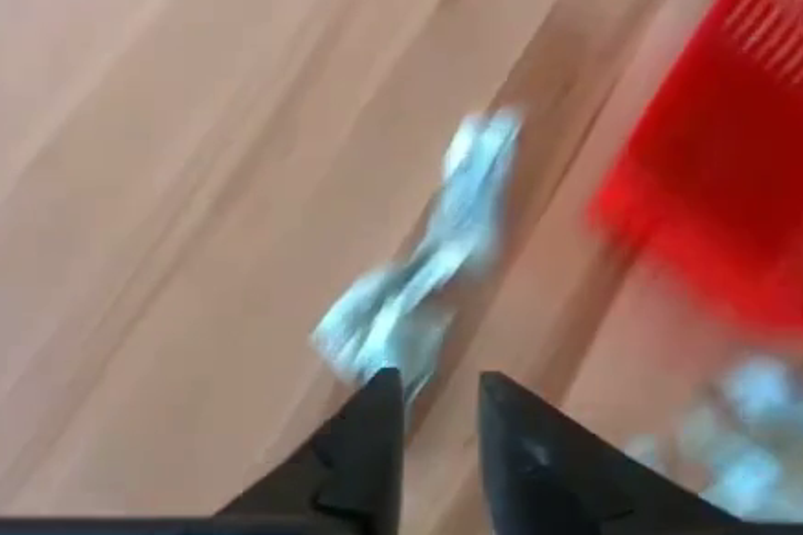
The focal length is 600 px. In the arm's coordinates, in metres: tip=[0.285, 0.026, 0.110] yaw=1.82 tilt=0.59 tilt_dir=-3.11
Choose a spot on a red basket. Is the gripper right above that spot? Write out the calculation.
Red basket: pixel (783, 182)
Going straight down, the gripper lands at: (380, 419)
Gap right in the image ≈ 0.172 m
Gap up in the image ≈ 0.097 m
Image right, in the arm's axes = (cos(yaw), sin(yaw)) = (cos(1.82), sin(1.82)) = (-0.247, 0.969)
Image up, in the arm's axes = (-sin(yaw), cos(yaw)) = (-0.969, -0.247)
Move = gap right × image right + gap up × image up = 0.172 × (-0.247, 0.969) + 0.097 × (-0.969, -0.247) = (-0.136, 0.143) m
Goal = tip + move = (0.285, 0.026) + (-0.136, 0.143) = (0.149, 0.169) m
Distance to move = √((-0.136)² + 0.143²) = 0.197 m
Lined up (within 0.02 m)? 0.197 ≥ 0.02, so no
